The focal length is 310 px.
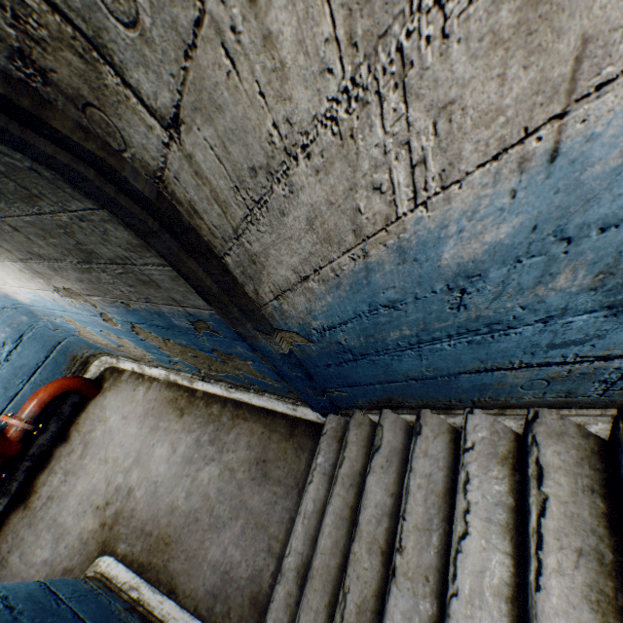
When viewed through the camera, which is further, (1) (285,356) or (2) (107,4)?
(1) (285,356)

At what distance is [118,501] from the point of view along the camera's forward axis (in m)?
2.96

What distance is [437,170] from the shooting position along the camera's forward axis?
25.1 inches

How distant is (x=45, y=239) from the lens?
158 cm

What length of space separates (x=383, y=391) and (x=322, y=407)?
75cm

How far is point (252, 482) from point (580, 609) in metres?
2.20

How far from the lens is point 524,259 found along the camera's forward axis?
2.45ft

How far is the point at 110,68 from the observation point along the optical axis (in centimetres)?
63

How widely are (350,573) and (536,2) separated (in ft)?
7.20

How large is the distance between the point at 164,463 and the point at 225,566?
112 centimetres

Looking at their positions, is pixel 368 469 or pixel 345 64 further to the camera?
pixel 368 469

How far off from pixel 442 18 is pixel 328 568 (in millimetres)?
2391

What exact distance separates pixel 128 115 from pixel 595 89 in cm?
89

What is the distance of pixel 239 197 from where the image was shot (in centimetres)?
88

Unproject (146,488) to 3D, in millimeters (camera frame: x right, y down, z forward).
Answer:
(-1558, 1668, 2941)

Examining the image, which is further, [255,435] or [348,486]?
[255,435]

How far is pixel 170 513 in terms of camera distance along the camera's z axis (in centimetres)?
273

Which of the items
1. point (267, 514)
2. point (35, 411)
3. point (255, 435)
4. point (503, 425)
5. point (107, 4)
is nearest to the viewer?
point (107, 4)

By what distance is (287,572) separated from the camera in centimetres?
204

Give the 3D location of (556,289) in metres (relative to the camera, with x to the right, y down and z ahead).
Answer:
(0.62, -0.06, 0.79)

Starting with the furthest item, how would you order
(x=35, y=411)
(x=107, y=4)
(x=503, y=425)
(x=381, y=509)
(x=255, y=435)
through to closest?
(x=35, y=411)
(x=255, y=435)
(x=381, y=509)
(x=503, y=425)
(x=107, y=4)

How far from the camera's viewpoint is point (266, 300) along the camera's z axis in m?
1.35

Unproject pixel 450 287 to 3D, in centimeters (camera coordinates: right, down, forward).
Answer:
(41, -7, 91)
